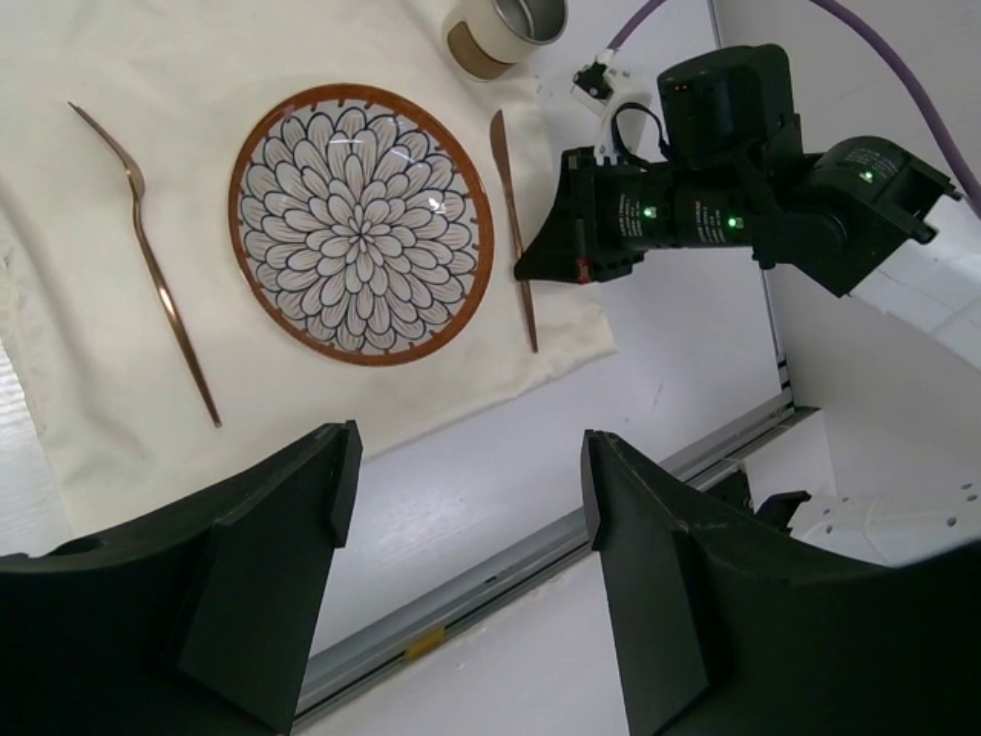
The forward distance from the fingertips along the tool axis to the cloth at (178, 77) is 32.1cm.
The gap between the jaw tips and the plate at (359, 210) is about 35.4cm.
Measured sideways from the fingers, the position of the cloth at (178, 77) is 20.5cm left.
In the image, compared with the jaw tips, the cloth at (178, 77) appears higher.
